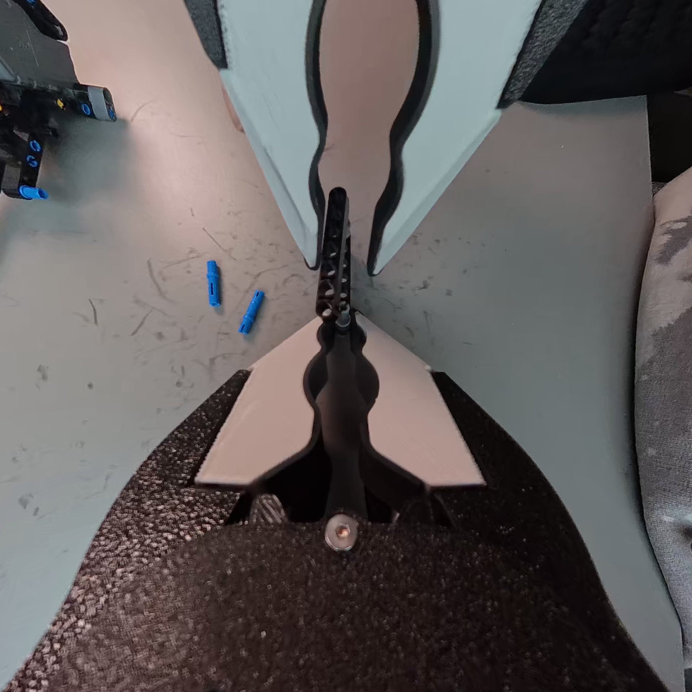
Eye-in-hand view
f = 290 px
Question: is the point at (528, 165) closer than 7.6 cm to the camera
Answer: no

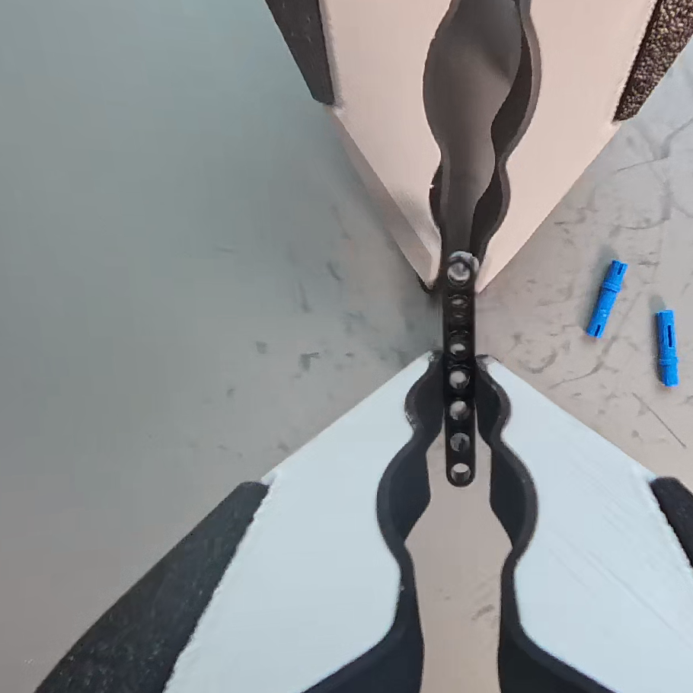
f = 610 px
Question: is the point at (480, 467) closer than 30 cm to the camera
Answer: yes

